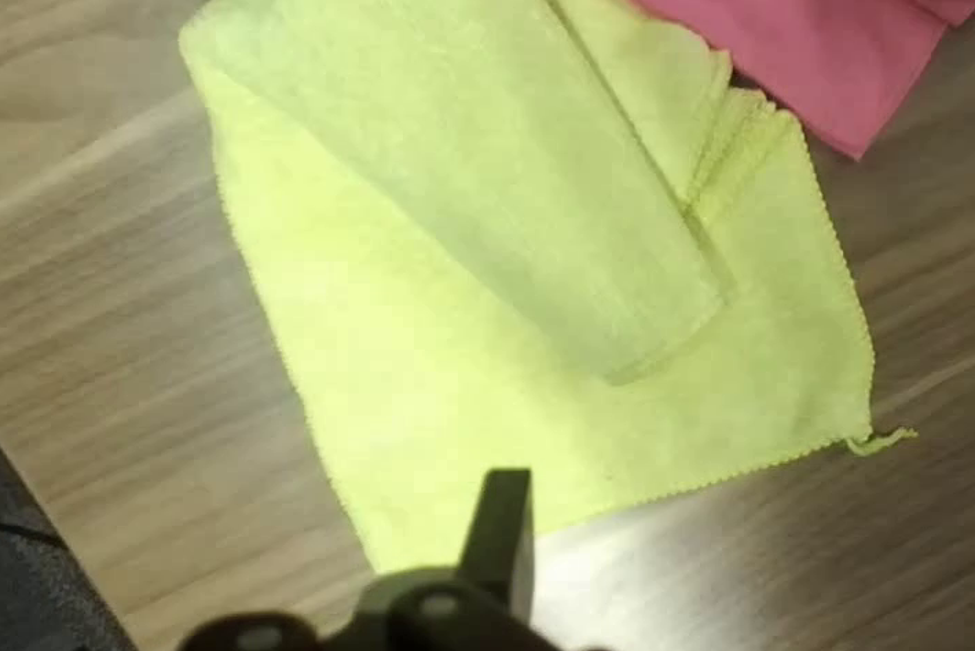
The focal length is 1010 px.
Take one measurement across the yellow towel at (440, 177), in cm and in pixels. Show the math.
Real span ≈ 14.5 cm
Endpoints: (235, 238), (742, 89)
Span in the image = √((742 - 235)² + (238 - 89)²) = 528 px
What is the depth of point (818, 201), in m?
0.28
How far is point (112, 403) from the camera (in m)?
0.29
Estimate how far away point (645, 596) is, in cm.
30.9
